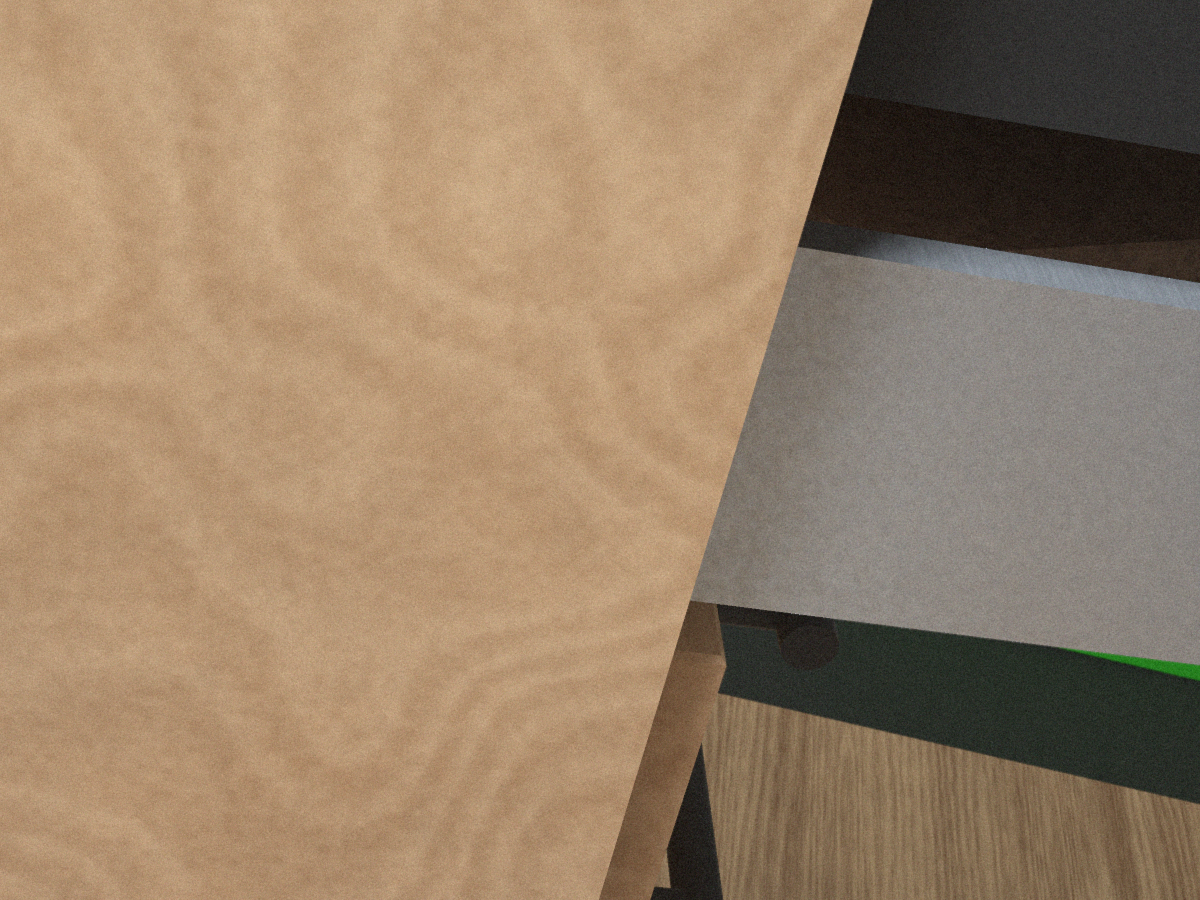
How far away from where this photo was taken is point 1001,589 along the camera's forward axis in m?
0.295

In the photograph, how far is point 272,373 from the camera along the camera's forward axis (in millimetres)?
251

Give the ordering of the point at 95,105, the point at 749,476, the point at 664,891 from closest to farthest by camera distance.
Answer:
1. the point at 95,105
2. the point at 749,476
3. the point at 664,891

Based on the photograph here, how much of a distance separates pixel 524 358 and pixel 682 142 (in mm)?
36

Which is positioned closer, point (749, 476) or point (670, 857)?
point (749, 476)

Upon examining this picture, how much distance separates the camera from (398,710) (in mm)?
285

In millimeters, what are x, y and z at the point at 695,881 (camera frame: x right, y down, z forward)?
(20, 91, 417)

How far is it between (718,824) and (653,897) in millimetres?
214

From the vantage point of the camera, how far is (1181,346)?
0.889 feet

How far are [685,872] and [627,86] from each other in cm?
23.2

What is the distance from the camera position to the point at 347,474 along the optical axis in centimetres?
26.0

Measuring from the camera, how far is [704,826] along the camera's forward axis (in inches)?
16.96

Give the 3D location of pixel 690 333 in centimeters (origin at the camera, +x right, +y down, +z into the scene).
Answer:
(1.1, -1.5, 25.0)

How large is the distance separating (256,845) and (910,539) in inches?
4.29

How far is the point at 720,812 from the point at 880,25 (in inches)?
16.61

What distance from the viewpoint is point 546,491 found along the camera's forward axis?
26.4 cm

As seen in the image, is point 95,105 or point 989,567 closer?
point 95,105

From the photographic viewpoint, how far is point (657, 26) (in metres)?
0.226

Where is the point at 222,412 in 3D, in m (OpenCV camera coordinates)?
(-0.049, -0.005, 0.254)

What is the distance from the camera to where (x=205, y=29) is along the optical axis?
0.223 metres

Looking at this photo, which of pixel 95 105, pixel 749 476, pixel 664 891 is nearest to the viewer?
pixel 95 105

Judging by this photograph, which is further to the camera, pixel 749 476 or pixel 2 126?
pixel 749 476
